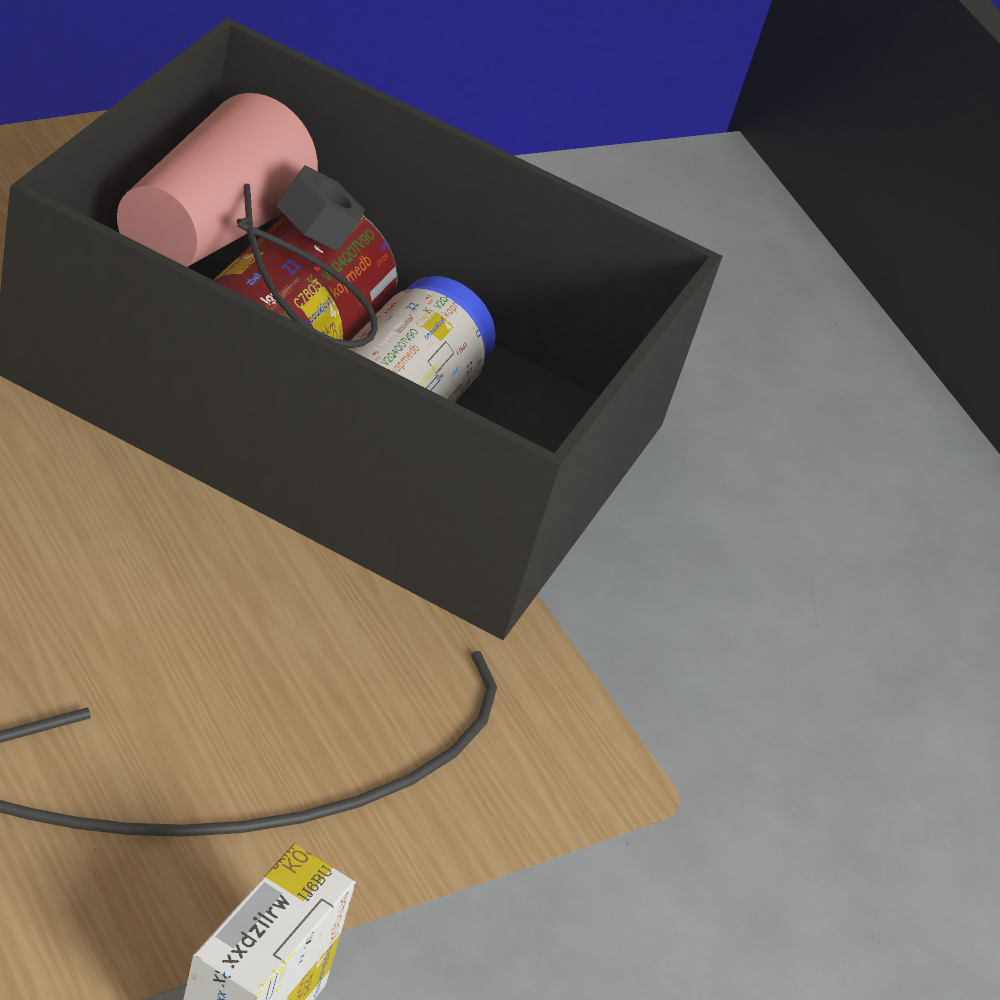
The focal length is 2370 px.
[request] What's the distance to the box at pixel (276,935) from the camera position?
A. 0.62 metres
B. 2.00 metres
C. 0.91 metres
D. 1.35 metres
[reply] C.
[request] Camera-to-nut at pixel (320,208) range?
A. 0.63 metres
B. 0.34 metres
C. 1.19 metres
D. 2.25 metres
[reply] C.
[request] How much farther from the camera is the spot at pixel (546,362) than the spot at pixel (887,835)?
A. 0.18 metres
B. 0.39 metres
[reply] A.
